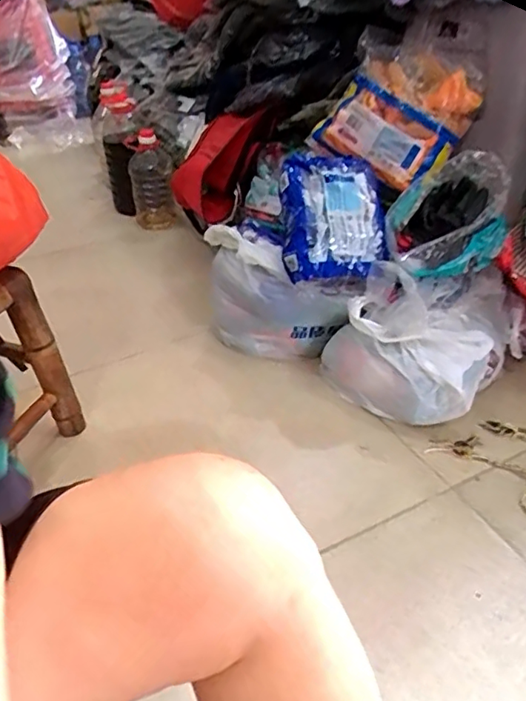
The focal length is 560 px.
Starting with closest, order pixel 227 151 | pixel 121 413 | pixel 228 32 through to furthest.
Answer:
1. pixel 121 413
2. pixel 227 151
3. pixel 228 32

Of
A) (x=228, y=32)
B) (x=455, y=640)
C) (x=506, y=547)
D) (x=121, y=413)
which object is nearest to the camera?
(x=455, y=640)

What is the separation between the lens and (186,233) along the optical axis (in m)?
1.641

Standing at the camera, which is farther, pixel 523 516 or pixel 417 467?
pixel 417 467

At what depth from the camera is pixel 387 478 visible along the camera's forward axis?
913 millimetres

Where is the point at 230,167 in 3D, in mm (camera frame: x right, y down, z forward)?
(-75, -414, 1277)

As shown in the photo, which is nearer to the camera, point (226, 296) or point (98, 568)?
point (98, 568)

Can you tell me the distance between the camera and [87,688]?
34.3 centimetres

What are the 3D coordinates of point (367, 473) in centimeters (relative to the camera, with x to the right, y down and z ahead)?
(17.1, 20.3, 92.6)

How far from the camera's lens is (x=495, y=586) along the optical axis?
2.431 ft

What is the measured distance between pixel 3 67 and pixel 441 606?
2450mm

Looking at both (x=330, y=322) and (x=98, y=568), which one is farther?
(x=330, y=322)

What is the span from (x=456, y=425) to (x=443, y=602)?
1.157 feet

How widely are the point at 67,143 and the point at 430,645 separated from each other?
2162mm

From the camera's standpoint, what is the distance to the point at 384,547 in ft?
2.632

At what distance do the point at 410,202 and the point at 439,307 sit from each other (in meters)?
0.191

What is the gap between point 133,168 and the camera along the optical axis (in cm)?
161.3

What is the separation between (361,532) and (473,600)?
0.171m

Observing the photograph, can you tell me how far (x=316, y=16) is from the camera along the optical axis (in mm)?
1180

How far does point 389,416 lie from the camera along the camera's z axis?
0.997 meters

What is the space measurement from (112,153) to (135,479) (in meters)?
1.525

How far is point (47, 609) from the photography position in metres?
0.335

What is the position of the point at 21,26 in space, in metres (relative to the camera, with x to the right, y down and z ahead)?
(-0.935, -1.253, 2.178)
